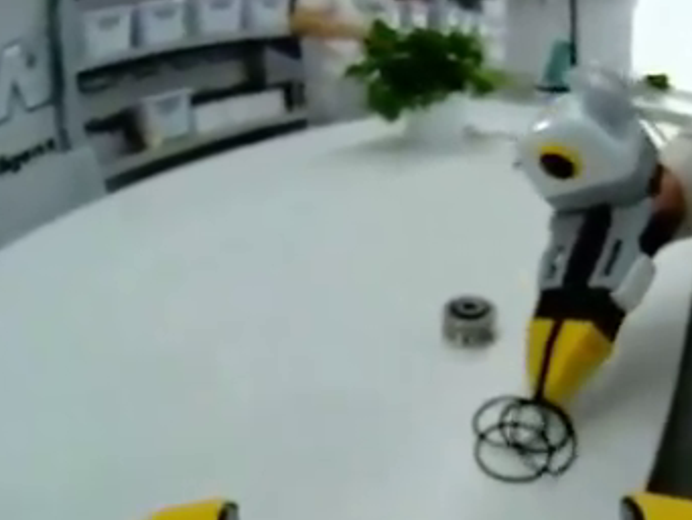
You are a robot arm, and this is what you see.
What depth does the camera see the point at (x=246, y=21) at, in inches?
85.4 in or so.

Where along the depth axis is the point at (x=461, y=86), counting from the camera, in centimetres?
Somewhere near 87.1 cm.

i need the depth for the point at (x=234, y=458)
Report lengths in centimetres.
Close to 23.2 cm.

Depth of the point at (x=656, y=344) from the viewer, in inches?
It's roughly 10.4 in from the lens.

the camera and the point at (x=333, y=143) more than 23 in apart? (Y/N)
Y

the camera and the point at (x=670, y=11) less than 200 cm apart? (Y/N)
N

